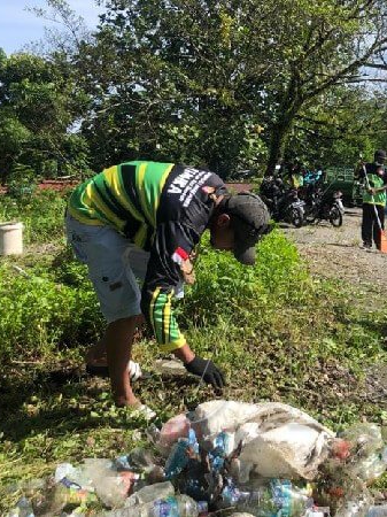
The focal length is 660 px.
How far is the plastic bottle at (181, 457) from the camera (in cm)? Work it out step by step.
Opposite edges: (164, 473), (198, 441)
Physical span ≈ 19.4 cm
Span in pixels = √((198 − 164)² + (473 − 441)²) = 47 px
Depth = focal length × physical span ÷ span in pixels = 660 × 19.4 ÷ 47 = 272.4 cm
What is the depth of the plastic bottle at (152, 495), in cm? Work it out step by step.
Opposite edges: (125, 500), (174, 488)
Physical span ≈ 19.8 cm
Span in pixels = √((174 − 125)² + (500 − 488)²) = 50 px
Depth = focal length × physical span ÷ span in pixels = 660 × 19.8 ÷ 50 = 261.4 cm
